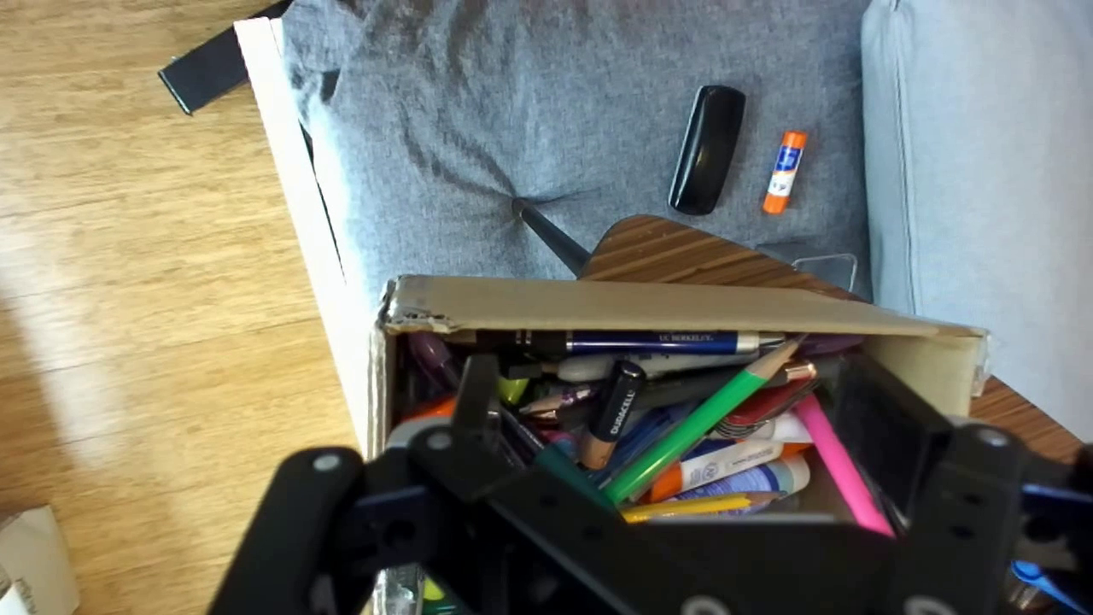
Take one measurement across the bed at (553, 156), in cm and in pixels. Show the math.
Real size ≈ 71.0 cm
Edge pixels: (315, 156), (862, 156)
Size in pixels = 862 - 315 = 547 px
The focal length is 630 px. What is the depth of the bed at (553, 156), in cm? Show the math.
Depth = focal length · real size / size in pixels = 630 · 71.0 / 547 = 81.8 cm
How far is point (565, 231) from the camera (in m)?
0.784
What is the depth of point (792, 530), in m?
0.094
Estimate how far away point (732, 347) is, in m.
0.247
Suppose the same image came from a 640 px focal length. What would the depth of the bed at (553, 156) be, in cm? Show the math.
Depth = focal length · real size / size in pixels = 640 · 71.0 / 547 = 83.1 cm
